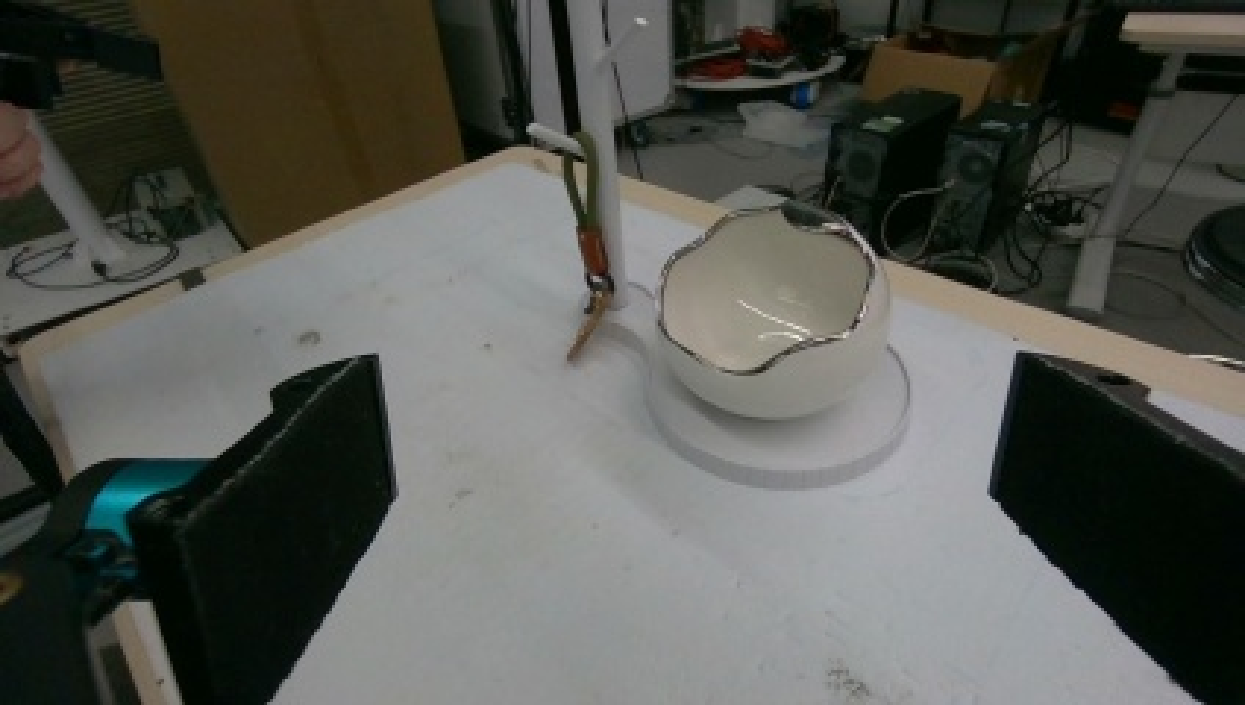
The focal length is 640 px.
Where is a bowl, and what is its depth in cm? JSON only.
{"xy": [770, 315], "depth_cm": 39.5}
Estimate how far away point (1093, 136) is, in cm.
240.2
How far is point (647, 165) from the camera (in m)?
2.57
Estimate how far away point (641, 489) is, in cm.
36.3
